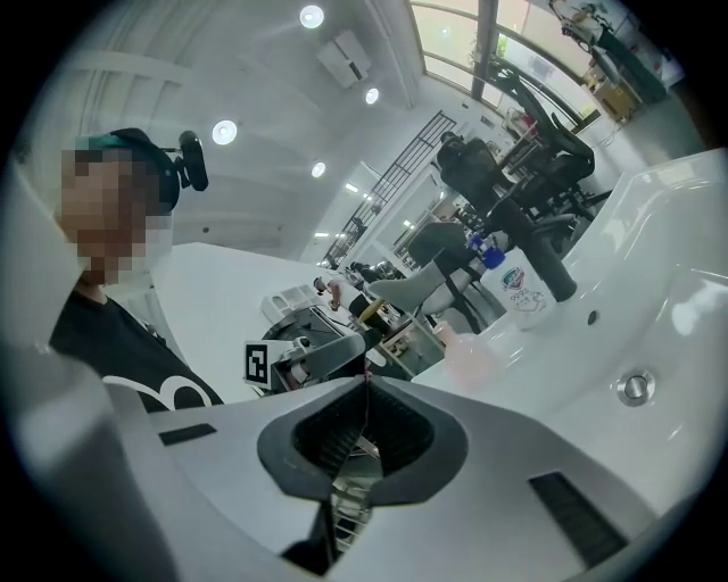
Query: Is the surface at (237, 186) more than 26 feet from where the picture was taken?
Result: No
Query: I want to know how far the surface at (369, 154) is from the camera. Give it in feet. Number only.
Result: 18
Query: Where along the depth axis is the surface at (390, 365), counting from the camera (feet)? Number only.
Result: 5
